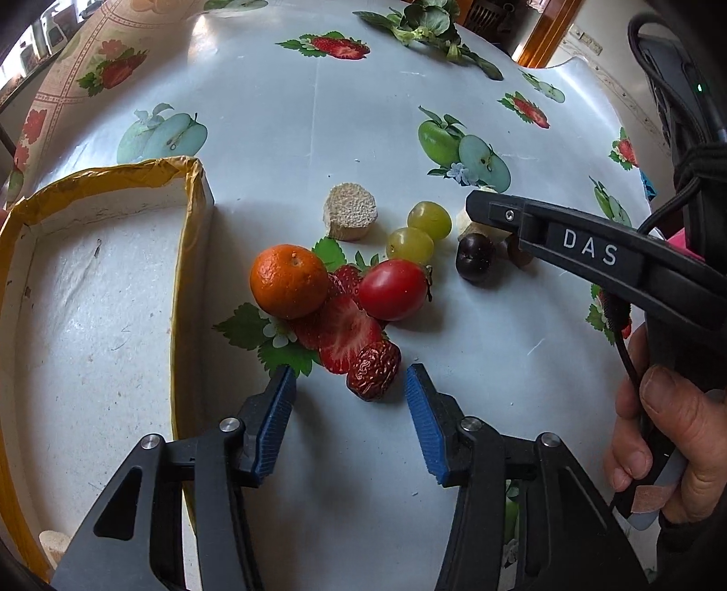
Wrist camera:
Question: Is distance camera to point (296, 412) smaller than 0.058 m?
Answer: Nope.

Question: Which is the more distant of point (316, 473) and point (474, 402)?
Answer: point (474, 402)

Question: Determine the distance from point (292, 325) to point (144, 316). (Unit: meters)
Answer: 0.084

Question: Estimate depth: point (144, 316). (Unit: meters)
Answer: 0.122

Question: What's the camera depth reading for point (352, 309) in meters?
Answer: 0.145

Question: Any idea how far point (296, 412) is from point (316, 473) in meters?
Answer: 0.032

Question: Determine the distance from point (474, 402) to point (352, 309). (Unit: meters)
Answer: 0.084

